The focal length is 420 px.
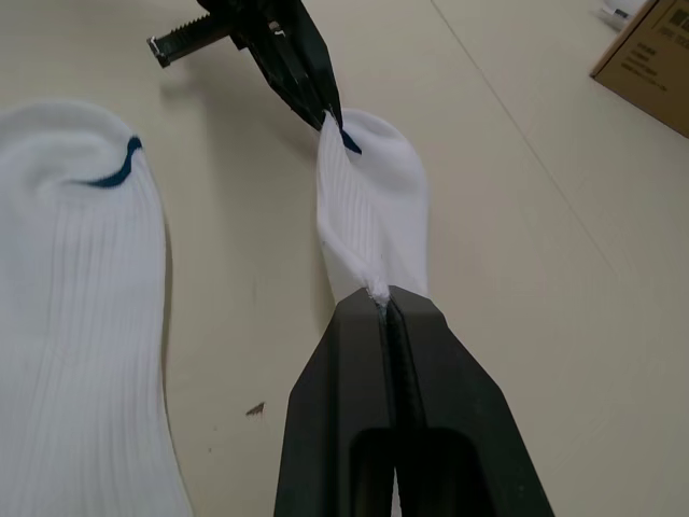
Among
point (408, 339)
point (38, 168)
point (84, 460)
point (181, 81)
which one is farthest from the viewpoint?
point (181, 81)

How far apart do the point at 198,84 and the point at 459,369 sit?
23.0 centimetres

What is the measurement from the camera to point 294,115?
246 millimetres

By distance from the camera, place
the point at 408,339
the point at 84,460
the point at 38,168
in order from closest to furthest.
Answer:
the point at 408,339, the point at 84,460, the point at 38,168

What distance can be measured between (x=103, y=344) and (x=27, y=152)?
0.096m

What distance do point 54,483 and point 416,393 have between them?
4.76 inches

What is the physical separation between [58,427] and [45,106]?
144mm

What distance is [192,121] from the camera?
22.0 centimetres

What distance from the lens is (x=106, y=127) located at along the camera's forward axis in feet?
0.643

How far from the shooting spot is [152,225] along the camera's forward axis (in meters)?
0.175

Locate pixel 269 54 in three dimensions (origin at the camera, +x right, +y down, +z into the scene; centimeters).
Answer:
(-3.6, -9.9, 20.6)

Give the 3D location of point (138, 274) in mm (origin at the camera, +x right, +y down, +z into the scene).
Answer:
(-79, 7, 162)

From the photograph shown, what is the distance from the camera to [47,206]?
0.544ft

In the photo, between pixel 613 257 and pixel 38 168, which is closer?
pixel 38 168

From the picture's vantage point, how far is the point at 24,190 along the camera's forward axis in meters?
0.167

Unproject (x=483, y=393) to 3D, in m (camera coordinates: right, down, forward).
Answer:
(0.022, 0.021, 0.065)

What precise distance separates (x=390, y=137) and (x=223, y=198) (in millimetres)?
100

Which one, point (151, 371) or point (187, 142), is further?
point (187, 142)

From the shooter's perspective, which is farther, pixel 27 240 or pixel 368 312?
pixel 27 240

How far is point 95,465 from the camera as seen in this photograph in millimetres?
126

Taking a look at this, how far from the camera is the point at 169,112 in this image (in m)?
0.219

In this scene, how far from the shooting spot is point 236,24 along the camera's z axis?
0.212 meters

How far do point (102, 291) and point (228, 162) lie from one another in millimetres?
89
